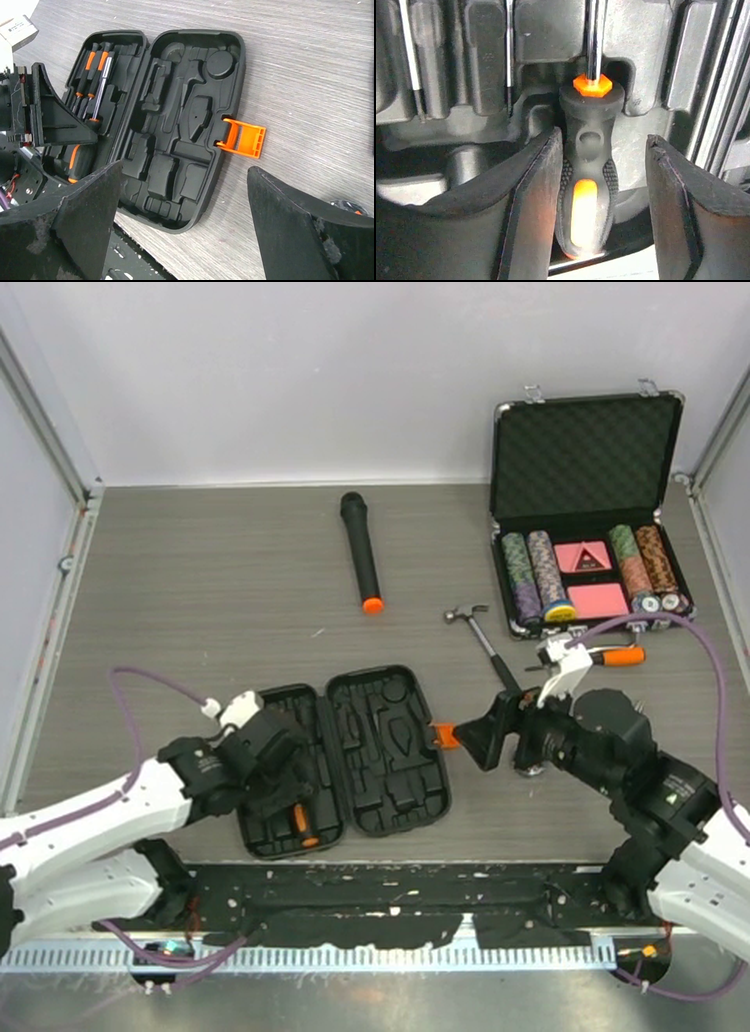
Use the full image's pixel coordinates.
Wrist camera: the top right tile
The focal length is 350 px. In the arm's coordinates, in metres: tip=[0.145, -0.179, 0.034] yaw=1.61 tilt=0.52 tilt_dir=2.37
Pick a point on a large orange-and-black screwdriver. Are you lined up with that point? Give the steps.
Large orange-and-black screwdriver: pixel (587, 162)
Spot straight below the gripper: (600, 142)
Offset right in the image ≈ -0.009 m
Offset up in the image ≈ -0.003 m
Image right, in the arm's axes = (cos(yaw), sin(yaw)) = (cos(1.61), sin(1.61)) = (-0.039, 0.999)
Image up, in the arm's axes = (-sin(yaw), cos(yaw)) = (-0.999, -0.039)
Move = offset right * image right + offset up * image up = -0.009 * (-0.039, 0.999) + (-0.003) * (-0.999, -0.039) = (0.003, -0.009) m
New position = tip + move = (0.145, -0.179) + (0.003, -0.009) = (0.148, -0.188) m
Distance to move = sqrt(0.003^2 + (-0.009)^2) = 0.009 m
Lined up (within 0.02 m)? 0.009 < 0.02, so yes
